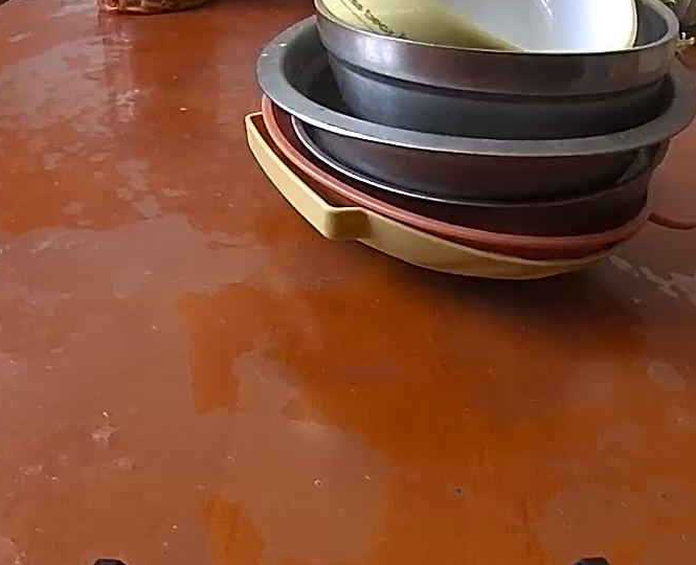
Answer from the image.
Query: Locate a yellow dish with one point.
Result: (468, 261)
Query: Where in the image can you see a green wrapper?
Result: green wrapper not found
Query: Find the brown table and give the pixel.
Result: (259, 397)
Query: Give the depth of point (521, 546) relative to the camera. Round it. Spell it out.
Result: fourteen centimetres
